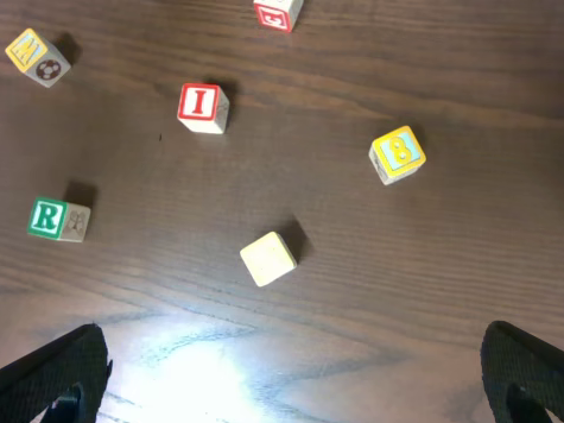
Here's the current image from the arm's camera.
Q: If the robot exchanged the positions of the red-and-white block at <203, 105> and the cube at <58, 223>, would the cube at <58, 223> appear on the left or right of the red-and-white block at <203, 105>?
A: Right.
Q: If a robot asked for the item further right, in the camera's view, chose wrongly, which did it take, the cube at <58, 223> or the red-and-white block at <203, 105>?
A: The cube.
